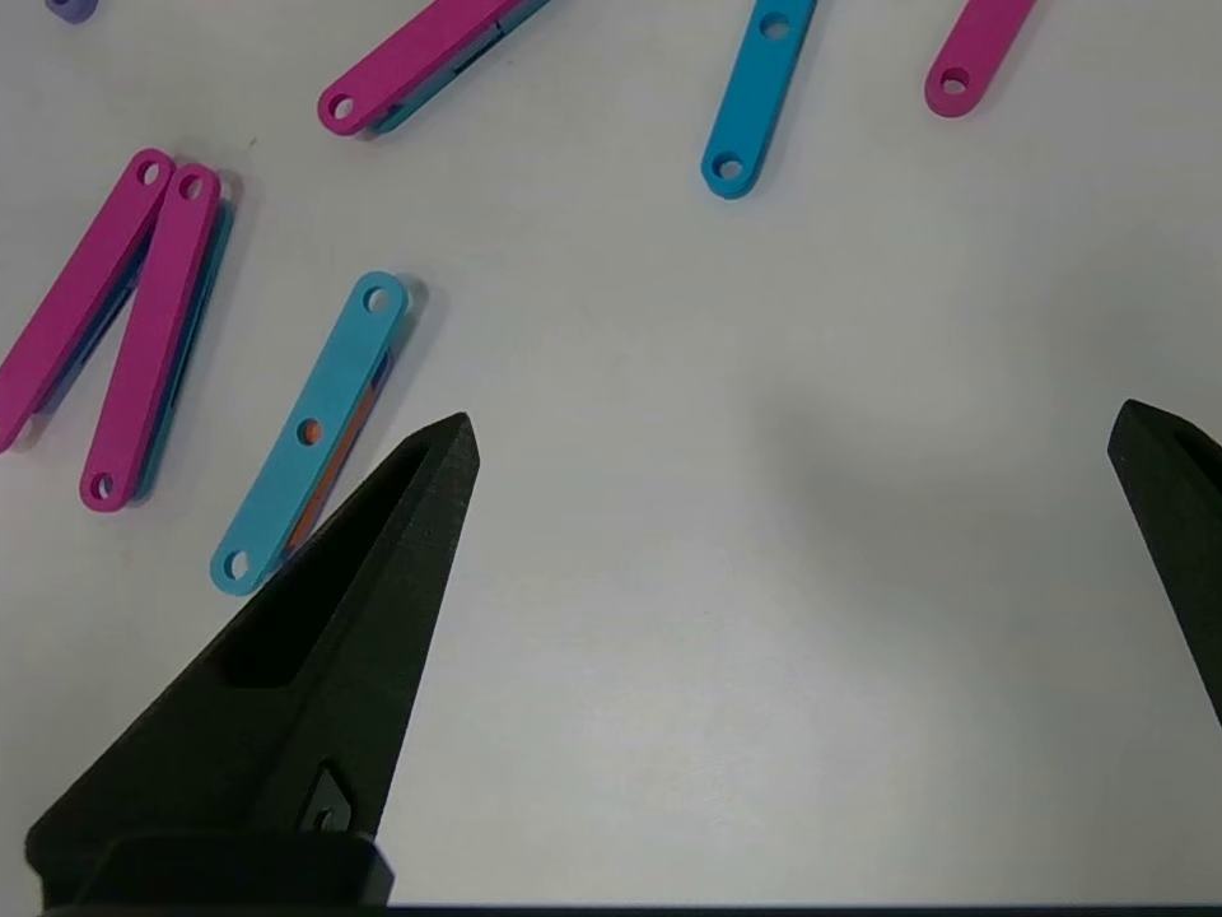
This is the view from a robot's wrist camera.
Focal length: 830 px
> Viewed from the camera, which direction does the long blue holed strip @ column 274, row 520 move if it trades places with the pink strip @ column 42, row 352: right or left?
left
> If this image were a map with north pointing down, which of the long blue holed strip @ column 274, row 520 or the pink strip @ column 42, row 352 would lie further north?
the long blue holed strip
> To shift a zoomed-in viewing window from the long blue holed strip @ column 274, row 520 over to the pink strip @ column 42, row 352, would the window move left or right?
left
